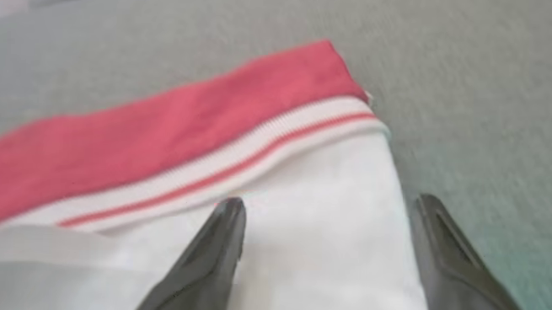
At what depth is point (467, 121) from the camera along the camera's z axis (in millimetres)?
145

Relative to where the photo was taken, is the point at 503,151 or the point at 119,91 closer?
the point at 503,151

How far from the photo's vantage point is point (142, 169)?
138 millimetres

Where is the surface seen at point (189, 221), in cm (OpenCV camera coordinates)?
(-2.4, 1.9, 12.1)

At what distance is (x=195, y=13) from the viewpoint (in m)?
0.245

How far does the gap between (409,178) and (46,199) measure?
4.51 inches

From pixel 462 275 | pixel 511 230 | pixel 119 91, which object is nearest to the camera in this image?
pixel 462 275

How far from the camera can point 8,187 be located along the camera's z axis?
0.475ft

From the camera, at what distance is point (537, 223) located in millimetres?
113

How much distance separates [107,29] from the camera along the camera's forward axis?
25.3 cm

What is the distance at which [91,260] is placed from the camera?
0.113 metres

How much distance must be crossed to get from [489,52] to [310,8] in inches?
3.75

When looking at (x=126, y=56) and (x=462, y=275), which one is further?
(x=126, y=56)

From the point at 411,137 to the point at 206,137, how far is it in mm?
70

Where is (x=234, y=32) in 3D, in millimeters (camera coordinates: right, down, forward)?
(-20, -62, 218)

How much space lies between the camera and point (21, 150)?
160 mm

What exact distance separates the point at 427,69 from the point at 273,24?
0.085 metres

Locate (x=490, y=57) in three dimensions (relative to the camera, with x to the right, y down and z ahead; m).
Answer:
(0.090, -0.041, 0.168)

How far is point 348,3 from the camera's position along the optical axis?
0.725ft

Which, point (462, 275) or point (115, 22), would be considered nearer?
point (462, 275)

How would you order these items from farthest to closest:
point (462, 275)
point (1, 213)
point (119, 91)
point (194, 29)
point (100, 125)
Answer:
point (194, 29) → point (119, 91) → point (100, 125) → point (1, 213) → point (462, 275)

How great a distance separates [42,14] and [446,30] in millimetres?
260

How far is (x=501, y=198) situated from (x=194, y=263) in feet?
0.305
